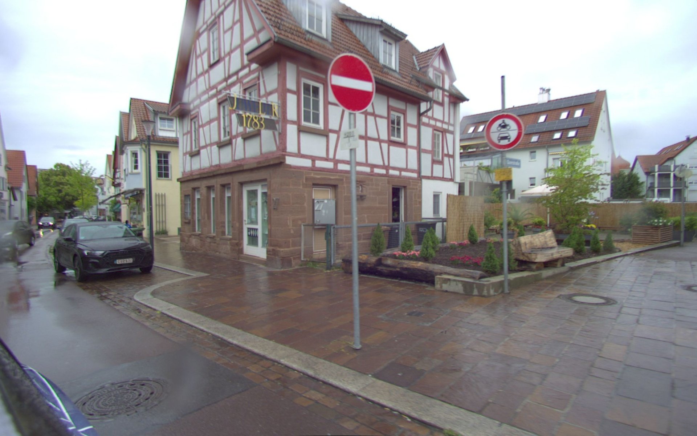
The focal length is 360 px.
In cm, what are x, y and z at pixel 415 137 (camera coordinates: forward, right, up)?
(1361, 271, 289)

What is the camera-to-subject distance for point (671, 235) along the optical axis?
14211mm

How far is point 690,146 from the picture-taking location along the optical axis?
6581cm

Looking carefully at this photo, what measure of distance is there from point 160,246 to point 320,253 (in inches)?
727

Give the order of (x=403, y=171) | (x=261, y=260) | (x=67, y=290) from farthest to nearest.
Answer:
(x=403, y=171) → (x=261, y=260) → (x=67, y=290)

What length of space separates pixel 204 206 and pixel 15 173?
59250 millimetres

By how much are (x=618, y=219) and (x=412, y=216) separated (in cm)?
1958

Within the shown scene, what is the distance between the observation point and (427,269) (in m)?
6.96

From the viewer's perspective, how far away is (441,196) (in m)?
17.4

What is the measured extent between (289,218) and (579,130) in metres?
6.58

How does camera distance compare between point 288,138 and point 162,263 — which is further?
point 162,263

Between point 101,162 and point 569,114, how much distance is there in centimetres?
8077

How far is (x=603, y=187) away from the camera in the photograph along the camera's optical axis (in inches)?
543

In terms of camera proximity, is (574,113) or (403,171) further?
(403,171)

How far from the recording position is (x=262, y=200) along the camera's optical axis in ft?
34.5

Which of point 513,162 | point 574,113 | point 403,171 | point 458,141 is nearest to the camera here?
point 574,113

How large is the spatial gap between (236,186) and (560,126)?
887 centimetres

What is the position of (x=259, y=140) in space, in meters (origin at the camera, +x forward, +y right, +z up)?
(10.20, -2.36, 2.09)

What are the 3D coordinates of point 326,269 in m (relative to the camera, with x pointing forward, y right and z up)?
(9.33, -0.43, -1.32)

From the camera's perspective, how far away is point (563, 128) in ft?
18.1

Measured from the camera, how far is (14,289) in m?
8.08

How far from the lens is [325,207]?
10437mm

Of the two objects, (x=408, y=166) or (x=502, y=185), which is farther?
(x=502, y=185)
